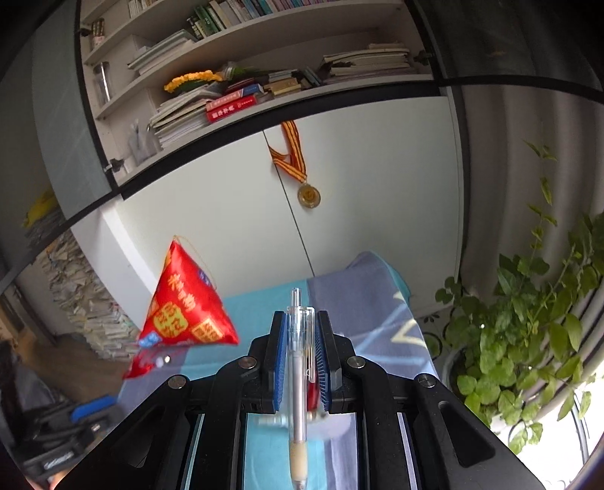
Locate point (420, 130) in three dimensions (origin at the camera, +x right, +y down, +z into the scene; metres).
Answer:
(0.321, -0.337, 0.491)

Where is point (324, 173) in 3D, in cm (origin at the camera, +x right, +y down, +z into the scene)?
(6.1, -21.4, 56.0)

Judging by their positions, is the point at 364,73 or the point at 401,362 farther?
the point at 364,73

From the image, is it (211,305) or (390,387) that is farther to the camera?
(211,305)

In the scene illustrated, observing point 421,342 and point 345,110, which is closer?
point 421,342

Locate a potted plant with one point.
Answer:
(529, 339)

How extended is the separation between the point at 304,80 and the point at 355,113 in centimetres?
24.8

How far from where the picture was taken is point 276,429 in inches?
9.40

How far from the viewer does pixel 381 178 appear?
56.7 centimetres

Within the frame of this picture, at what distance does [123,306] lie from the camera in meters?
0.72

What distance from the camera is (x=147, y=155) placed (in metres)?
0.54

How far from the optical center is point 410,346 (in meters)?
0.28

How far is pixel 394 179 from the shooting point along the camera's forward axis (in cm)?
56.8

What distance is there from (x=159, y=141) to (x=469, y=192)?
99.4cm

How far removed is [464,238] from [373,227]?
39.8 cm

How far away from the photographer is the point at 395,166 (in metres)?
0.55

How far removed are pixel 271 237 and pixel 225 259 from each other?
0.536ft

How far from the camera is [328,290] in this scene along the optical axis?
0.43 metres
